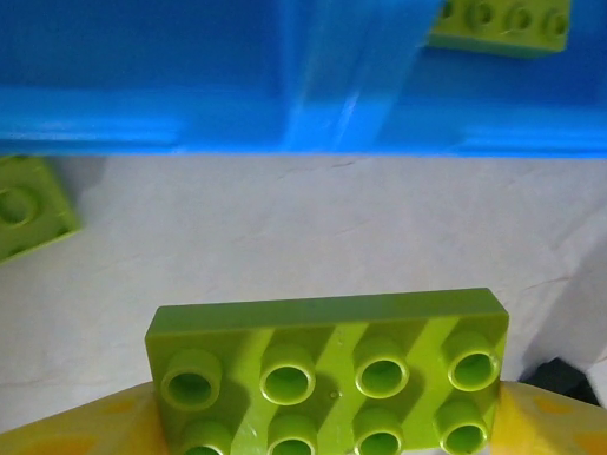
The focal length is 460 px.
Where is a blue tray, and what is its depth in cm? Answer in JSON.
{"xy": [97, 51], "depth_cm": 15.8}
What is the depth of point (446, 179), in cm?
20.1
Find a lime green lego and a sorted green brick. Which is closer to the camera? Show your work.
Lime green lego: at (285, 383), depth ≈ 8.3 cm
Sorted green brick: at (506, 8), depth ≈ 17.0 cm
Depths: 8.3 < 17.0
Answer: lime green lego
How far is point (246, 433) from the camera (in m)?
0.09
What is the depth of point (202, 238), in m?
0.18
